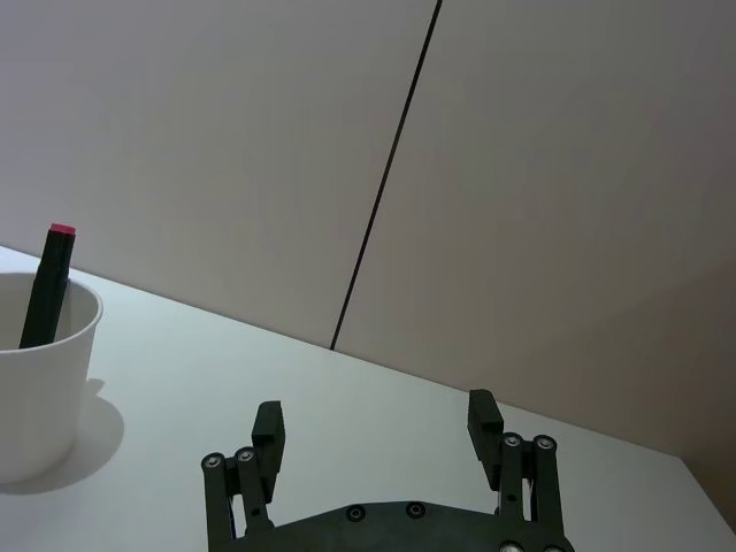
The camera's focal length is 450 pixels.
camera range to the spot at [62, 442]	299 millimetres.
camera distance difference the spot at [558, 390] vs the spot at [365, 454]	112 millimetres.
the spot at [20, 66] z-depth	437 millimetres.
